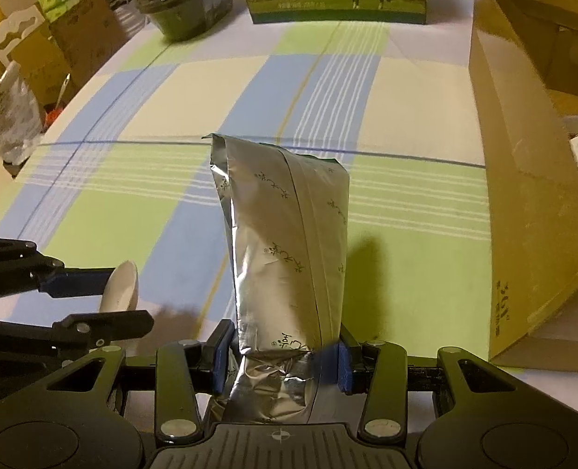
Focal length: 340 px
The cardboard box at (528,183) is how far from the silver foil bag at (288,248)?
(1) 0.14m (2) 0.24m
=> 1
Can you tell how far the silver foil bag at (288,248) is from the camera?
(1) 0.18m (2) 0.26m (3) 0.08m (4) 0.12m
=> 4
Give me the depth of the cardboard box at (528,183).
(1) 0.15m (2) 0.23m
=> 1
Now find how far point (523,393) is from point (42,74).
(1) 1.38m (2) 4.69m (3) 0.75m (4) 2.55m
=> 1
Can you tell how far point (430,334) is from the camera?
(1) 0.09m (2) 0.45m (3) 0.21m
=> 3
